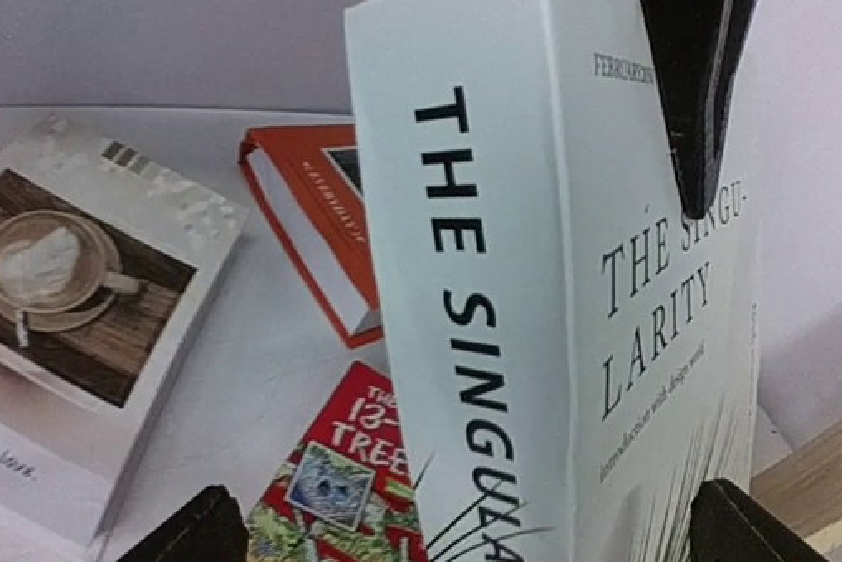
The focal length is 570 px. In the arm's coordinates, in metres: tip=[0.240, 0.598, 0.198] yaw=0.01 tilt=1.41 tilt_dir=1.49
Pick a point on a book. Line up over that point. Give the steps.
Book: pixel (514, 332)
Going straight down, the gripper lands at: (467, 523)
Error right in the image ≈ -0.011 m (measured in the arm's xy plane; from this camera angle, the point appears right of the landing spot)
Error up in the image ≈ 0.015 m
Image right, in the arm's axes = (cos(yaw), sin(yaw)) = (cos(0.01), sin(0.01)) = (1.000, 0.010)
Image up, in the arm's axes = (-sin(yaw), cos(yaw)) = (-0.010, 1.000)
Move = error right × image right + error up × image up = -0.011 × (1.000, 0.010) + 0.015 × (-0.010, 1.000) = (-0.011, 0.015) m
New position = tip + move = (0.240, 0.598) + (-0.011, 0.015) = (0.229, 0.613) m
Distance to move = √((-0.011)² + 0.015²) = 0.019 m
Lined up to begin with (within 0.02 m)? 0.019 < 0.02, so yes
